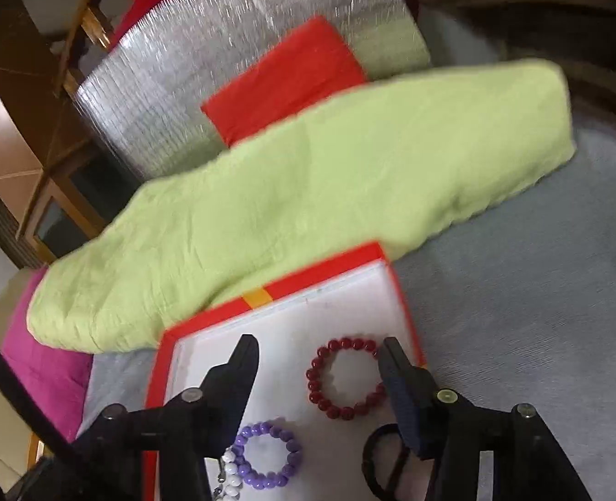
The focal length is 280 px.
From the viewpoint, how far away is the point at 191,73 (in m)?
0.623

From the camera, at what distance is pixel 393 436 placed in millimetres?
130

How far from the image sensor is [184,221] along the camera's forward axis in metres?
0.299

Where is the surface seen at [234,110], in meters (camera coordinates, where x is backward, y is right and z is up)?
(-0.650, -0.190, 0.365)

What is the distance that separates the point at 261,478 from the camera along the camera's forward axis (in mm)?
142

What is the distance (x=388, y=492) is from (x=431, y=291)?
0.143m

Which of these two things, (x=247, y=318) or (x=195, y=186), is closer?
(x=247, y=318)

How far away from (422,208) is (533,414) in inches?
6.82

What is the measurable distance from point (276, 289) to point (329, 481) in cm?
16.5

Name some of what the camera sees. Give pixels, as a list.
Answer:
- dark red bracelet (345, 378)

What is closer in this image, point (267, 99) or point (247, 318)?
point (247, 318)

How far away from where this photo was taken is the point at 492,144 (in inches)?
6.88

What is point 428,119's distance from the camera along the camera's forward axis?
0.679ft

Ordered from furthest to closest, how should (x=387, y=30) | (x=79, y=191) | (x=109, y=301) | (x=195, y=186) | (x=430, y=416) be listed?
1. (x=79, y=191)
2. (x=387, y=30)
3. (x=195, y=186)
4. (x=109, y=301)
5. (x=430, y=416)

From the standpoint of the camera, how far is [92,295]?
1.054 ft

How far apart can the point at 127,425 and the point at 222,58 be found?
80.6cm

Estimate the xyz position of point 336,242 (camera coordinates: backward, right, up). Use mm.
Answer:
(-236, 24, 7)

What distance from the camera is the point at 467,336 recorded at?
15.6 centimetres
